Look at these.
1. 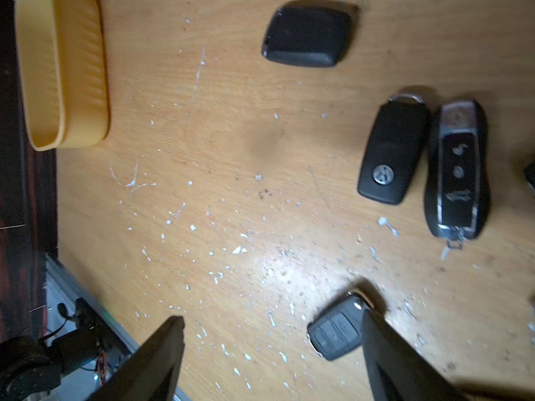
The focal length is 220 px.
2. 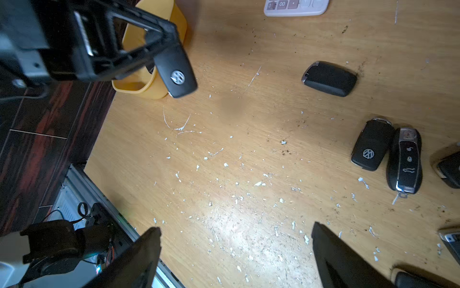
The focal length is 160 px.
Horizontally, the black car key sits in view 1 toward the right.
